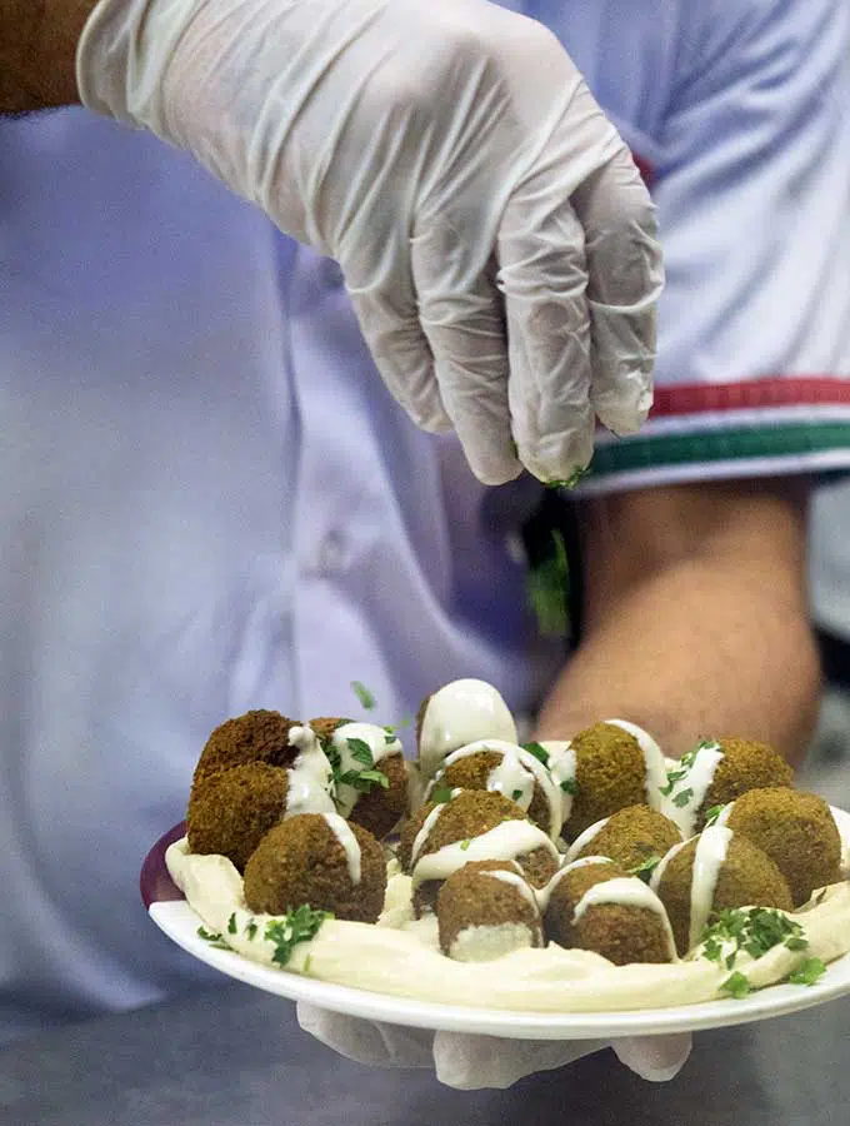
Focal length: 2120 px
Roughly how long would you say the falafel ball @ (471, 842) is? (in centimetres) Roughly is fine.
5
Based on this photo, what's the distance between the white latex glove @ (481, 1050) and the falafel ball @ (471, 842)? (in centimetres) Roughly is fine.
7
